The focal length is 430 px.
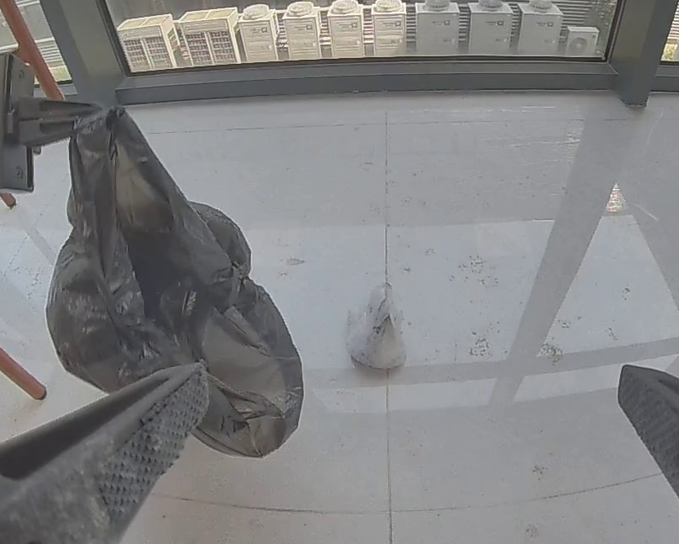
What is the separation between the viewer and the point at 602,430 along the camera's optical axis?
53.6 cm

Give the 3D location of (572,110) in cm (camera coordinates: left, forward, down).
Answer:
(-57.0, 91.1, -38.0)

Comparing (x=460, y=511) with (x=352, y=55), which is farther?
(x=352, y=55)

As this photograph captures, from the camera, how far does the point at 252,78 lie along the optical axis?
1.019m

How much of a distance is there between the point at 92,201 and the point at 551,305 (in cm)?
63.4

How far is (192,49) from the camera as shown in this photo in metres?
1.051

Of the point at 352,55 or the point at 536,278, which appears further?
the point at 352,55

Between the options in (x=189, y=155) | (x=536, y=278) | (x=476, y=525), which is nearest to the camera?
(x=476, y=525)

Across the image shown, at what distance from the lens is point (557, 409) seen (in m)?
0.567

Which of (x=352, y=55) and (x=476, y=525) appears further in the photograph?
(x=352, y=55)

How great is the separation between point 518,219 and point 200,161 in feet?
2.234

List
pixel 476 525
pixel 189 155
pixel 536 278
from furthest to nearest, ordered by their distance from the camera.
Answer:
pixel 189 155 → pixel 536 278 → pixel 476 525

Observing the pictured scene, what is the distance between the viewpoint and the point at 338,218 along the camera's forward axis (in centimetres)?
80.8

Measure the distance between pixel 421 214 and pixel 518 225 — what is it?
0.181 metres

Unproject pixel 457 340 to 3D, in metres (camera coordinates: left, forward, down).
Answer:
(-0.174, 0.649, 0.107)

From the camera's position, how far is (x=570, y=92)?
0.952 m

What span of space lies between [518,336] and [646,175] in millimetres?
496

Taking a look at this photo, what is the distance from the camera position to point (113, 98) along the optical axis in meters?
1.083

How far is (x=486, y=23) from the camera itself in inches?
35.98

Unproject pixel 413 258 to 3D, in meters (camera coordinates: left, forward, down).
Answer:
(-0.125, 0.740, -0.022)

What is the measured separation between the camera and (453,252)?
735 mm

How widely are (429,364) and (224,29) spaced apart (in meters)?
0.937

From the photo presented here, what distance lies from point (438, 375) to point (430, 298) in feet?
0.420
